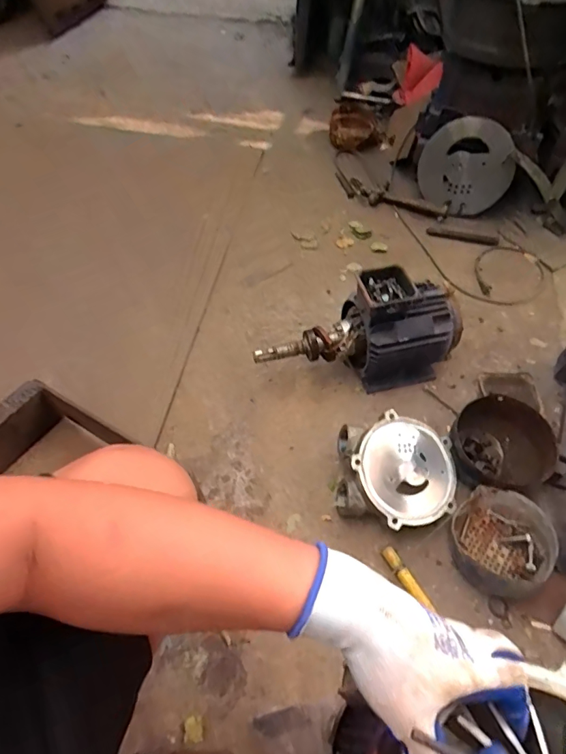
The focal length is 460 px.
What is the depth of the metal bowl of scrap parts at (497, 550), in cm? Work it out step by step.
Endpoints: (503, 489), (503, 600)
Real size: about 19.8 cm
Size in pixels = 600 - 489 = 111 px
Depth = focal length * real size / size in pixels = 460 * 19.8 / 111 = 82.1 cm
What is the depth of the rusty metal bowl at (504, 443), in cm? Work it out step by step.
Endpoints: (451, 443), (557, 443)
Real size: about 21.2 cm
Size in pixels = 557 - 451 = 106 px
Depth = focal length * real size / size in pixels = 460 * 21.2 / 106 = 92.0 cm
